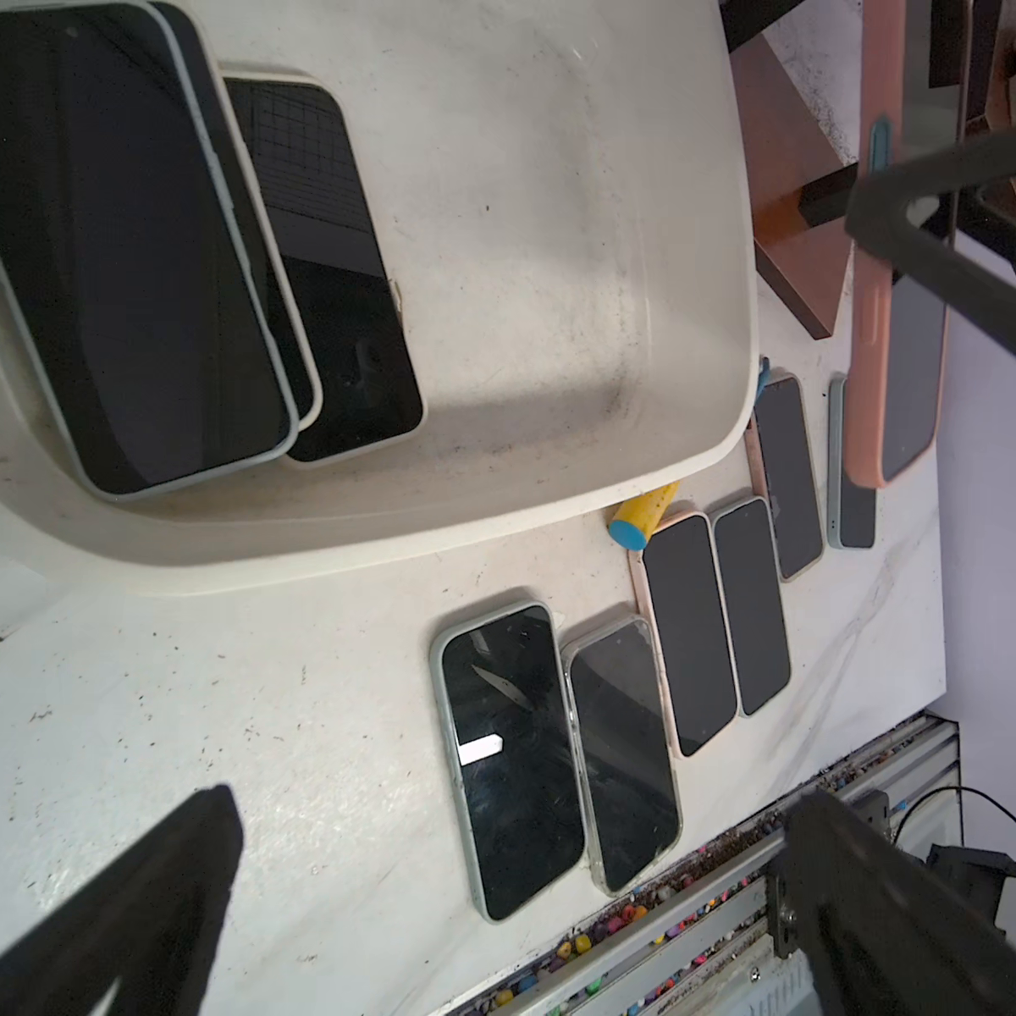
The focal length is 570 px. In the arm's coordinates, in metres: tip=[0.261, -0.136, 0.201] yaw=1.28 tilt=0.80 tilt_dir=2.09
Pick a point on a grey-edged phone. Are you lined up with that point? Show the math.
Grey-edged phone: at (744, 541)
Where the gripper would land if lowered straight down: (266, 656)
Offset right in the image ≈ 0.337 m
Offset up in the image ≈ 0.047 m
Image right, in the arm's axes = (cos(yaw), sin(yaw)) = (cos(1.28), sin(1.28)) = (0.287, 0.958)
Image up, in the arm's axes = (-sin(yaw), cos(yaw)) = (-0.958, 0.287)
Move = offset right × image right + offset up × image up = 0.337 × (0.287, 0.958) + 0.047 × (-0.958, 0.287) = (0.052, 0.336) m
Target = tip + move = (0.261, -0.136) + (0.052, 0.336) = (0.313, 0.200) m
Length of the move = √(0.052² + 0.336²) = 0.340 m
Lined up (within 0.02 m)? 0.340 ≥ 0.02, so no
